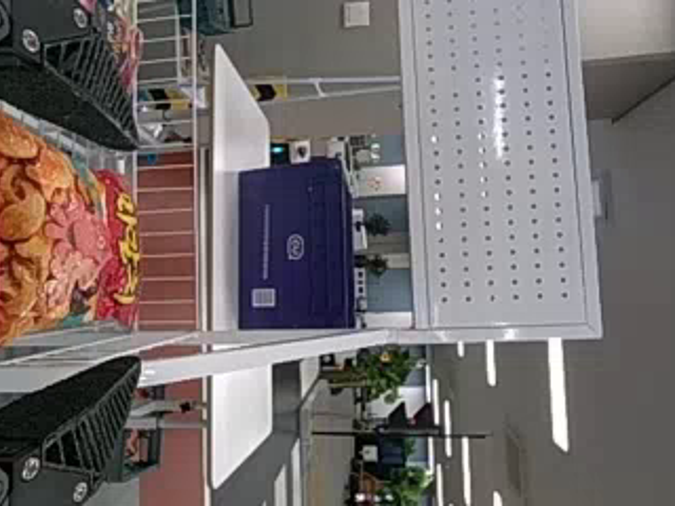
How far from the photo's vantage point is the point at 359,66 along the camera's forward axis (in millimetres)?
2266

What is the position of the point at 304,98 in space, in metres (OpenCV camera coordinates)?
(-0.177, -0.827, 2.430)

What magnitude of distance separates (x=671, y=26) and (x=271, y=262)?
211.9 cm

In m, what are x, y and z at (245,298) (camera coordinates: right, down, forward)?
(-0.275, 0.135, 1.357)

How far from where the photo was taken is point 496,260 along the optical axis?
1.649 ft

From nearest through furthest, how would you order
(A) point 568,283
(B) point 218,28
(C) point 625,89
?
(A) point 568,283 < (B) point 218,28 < (C) point 625,89

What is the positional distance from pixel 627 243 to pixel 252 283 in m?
2.414

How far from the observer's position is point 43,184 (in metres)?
0.335

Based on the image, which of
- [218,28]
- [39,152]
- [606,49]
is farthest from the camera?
[606,49]

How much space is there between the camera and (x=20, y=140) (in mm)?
322

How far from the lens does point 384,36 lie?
2.254 m

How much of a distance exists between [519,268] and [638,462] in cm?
292.8

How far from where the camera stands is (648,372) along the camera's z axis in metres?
2.577

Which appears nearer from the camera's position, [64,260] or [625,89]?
[64,260]

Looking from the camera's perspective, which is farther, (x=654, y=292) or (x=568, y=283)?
(x=654, y=292)

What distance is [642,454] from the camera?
265.2 centimetres

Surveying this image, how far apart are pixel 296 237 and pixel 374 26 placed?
56.72 inches

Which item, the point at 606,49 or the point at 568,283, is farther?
the point at 606,49

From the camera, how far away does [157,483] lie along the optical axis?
233.7 centimetres

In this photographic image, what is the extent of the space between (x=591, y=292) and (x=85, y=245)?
0.495 meters

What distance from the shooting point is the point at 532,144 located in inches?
20.06

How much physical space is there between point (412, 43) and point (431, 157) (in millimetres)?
134

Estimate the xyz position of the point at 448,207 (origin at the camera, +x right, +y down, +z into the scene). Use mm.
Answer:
(121, -50, 508)
